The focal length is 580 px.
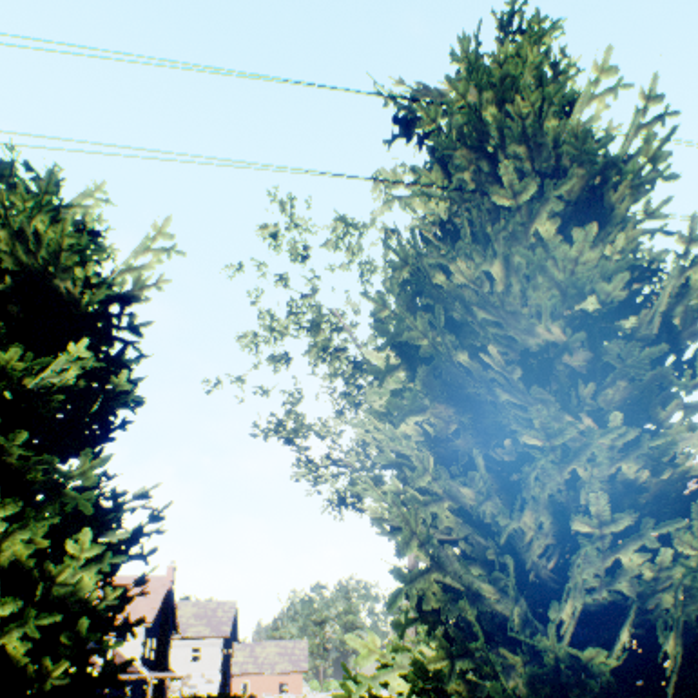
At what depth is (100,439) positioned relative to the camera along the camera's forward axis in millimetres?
5725

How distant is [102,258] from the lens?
6.39 m

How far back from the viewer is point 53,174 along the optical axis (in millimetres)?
5828

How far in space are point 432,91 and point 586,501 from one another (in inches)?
213

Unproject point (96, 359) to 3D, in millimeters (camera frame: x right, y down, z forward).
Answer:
(-2375, 157, 6029)

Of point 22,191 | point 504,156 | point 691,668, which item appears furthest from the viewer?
point 504,156

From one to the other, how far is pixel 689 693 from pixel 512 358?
3.16 metres

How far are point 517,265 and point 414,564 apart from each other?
791 inches

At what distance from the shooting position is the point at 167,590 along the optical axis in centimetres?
4896

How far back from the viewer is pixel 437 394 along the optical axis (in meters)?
4.99

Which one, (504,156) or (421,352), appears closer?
(421,352)

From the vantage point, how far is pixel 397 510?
12.9ft

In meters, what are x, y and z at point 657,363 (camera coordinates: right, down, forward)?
(3.11, 0.14, 5.52)

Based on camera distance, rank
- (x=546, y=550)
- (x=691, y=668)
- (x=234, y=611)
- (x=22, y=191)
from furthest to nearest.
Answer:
(x=234, y=611), (x=22, y=191), (x=546, y=550), (x=691, y=668)

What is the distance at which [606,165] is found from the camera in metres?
5.81

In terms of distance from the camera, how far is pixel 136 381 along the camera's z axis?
245 inches

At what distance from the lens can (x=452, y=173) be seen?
652 centimetres

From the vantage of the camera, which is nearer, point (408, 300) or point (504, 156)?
point (408, 300)

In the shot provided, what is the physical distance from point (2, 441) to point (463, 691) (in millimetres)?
3941

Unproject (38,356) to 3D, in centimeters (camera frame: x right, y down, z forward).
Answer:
(-277, 12, 577)

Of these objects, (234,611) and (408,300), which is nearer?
(408,300)

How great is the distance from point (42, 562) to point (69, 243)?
2755 millimetres

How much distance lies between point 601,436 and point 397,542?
166 centimetres
